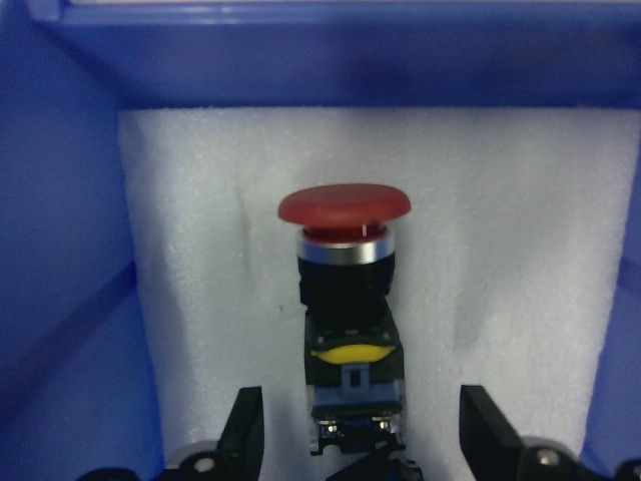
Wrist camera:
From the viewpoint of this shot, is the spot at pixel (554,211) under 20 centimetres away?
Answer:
yep
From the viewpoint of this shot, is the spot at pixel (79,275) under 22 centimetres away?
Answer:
yep
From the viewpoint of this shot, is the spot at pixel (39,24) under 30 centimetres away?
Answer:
yep
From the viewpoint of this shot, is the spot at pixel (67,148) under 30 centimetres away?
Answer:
yep
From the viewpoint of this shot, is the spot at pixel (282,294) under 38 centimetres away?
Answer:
yep
